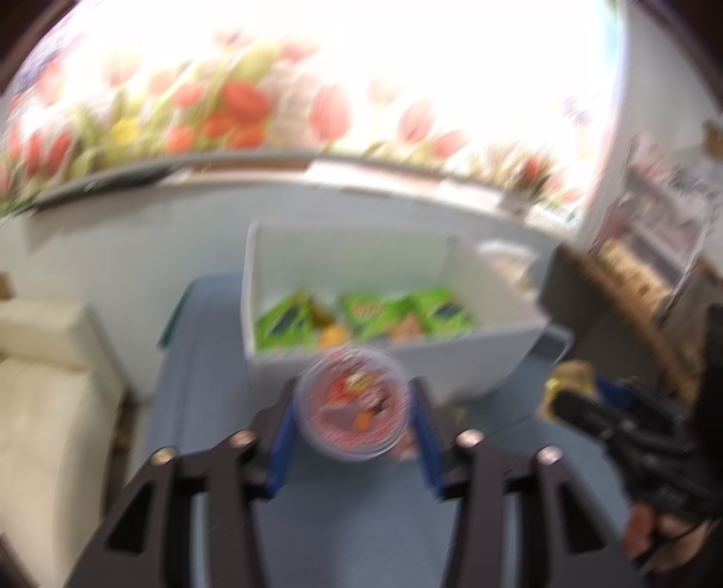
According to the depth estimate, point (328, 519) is 18.4 centimeters from the camera.
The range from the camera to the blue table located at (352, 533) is 17.8 centimeters.
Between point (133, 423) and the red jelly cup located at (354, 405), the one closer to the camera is the red jelly cup located at (354, 405).
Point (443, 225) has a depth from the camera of 52.7 centimeters.
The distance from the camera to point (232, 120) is 30.3 centimeters.
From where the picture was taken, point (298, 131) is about 34.7 centimeters away.
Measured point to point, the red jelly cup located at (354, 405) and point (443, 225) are 50.2 centimeters apart.
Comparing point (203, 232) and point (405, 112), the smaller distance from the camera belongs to point (405, 112).
